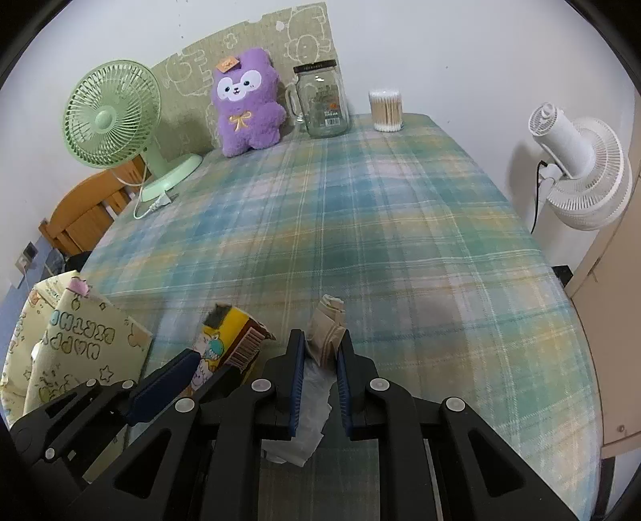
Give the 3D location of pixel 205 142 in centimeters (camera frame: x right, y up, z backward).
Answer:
(-27.8, 32.8, -49.7)

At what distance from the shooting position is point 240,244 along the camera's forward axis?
0.239 metres

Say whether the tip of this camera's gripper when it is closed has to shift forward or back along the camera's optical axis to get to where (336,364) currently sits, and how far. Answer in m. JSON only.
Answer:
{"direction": "back", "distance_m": 0.024}

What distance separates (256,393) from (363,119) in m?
0.510

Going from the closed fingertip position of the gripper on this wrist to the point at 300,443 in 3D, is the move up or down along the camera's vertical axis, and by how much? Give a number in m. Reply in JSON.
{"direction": "down", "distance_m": 0.045}

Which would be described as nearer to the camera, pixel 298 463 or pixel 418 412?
pixel 418 412

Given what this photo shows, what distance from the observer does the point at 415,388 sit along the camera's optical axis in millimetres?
125

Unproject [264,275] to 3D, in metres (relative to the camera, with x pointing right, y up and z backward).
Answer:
(-0.046, 0.000, -0.204)

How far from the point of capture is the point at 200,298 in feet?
0.671

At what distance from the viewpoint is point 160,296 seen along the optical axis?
0.219m

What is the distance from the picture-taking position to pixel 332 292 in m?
0.180

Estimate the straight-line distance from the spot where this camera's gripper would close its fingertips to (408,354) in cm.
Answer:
5.6

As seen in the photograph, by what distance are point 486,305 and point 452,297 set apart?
2.7 centimetres

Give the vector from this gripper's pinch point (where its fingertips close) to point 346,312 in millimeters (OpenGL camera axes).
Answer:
(18, 12, -37)

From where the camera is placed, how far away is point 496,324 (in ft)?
0.437

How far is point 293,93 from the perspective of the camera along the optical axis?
398 millimetres

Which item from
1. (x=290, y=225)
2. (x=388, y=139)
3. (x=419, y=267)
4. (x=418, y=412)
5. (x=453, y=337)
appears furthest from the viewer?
(x=388, y=139)

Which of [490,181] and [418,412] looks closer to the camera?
[418,412]

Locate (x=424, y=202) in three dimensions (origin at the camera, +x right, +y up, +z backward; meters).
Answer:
(0.106, 0.074, -0.223)

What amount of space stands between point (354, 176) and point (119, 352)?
0.303 meters

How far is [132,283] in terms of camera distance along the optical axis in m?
0.248

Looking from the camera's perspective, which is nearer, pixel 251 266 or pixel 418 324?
pixel 418 324

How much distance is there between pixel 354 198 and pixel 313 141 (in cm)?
20.9

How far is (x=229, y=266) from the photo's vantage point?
0.222 meters

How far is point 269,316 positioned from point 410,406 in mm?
130

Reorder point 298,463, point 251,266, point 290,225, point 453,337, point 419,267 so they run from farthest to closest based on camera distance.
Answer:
point 290,225 → point 251,266 → point 419,267 → point 453,337 → point 298,463

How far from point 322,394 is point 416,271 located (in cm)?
11.3
